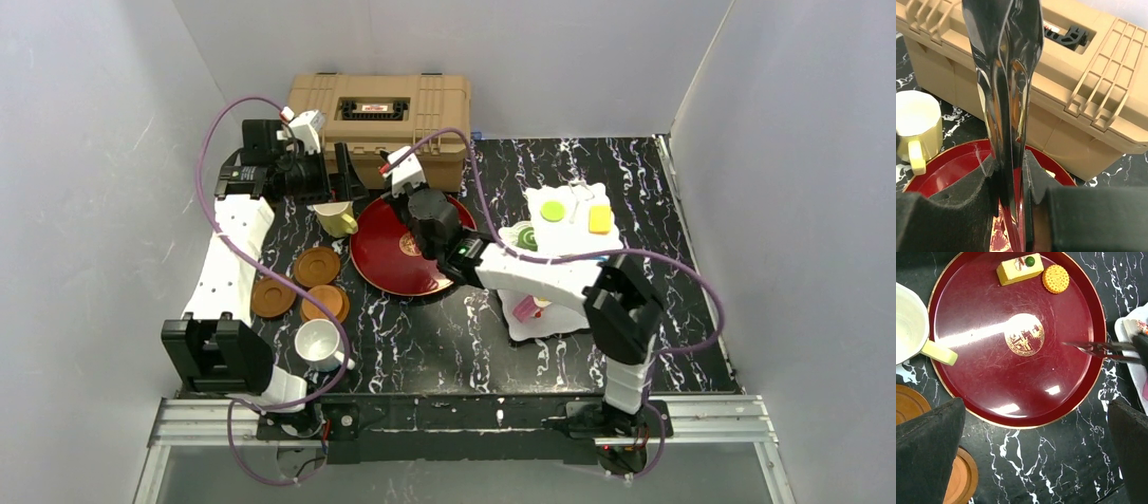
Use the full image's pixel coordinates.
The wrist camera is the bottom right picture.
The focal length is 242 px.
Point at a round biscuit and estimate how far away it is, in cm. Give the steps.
Location: (1056, 278)
Endpoints: (1049, 266), (1062, 292)
Size in pixels = √((1062 − 1049)² + (292 − 266)²) = 29 px
True size ≈ 4.8 cm
Distance from the camera = focal length × true size ÷ size in pixels = 242 × 4.8 ÷ 29 = 40.1 cm
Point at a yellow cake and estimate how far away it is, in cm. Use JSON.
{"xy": [1019, 269], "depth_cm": 35.5}
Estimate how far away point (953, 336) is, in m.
0.353
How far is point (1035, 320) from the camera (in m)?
0.407
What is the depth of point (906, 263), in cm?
32.8
